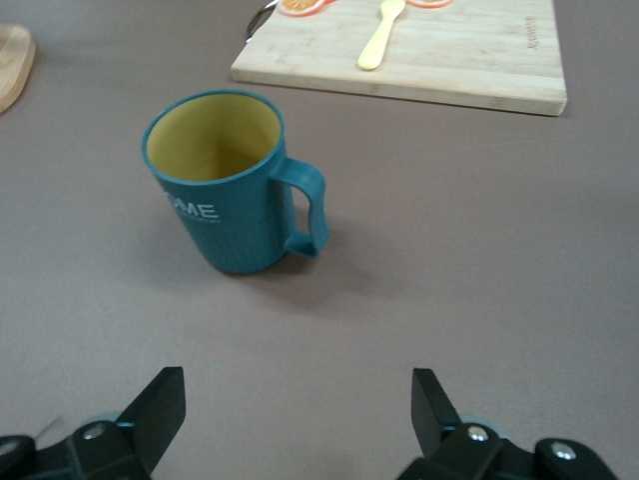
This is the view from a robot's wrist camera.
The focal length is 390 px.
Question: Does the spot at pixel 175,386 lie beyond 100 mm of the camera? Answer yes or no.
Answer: yes

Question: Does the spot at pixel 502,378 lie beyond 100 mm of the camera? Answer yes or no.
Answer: yes

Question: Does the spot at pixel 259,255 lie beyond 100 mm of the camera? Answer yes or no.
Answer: yes

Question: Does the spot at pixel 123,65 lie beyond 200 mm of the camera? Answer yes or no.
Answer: yes

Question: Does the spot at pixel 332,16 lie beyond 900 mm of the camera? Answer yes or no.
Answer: no

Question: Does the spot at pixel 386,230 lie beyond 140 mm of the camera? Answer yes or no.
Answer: yes

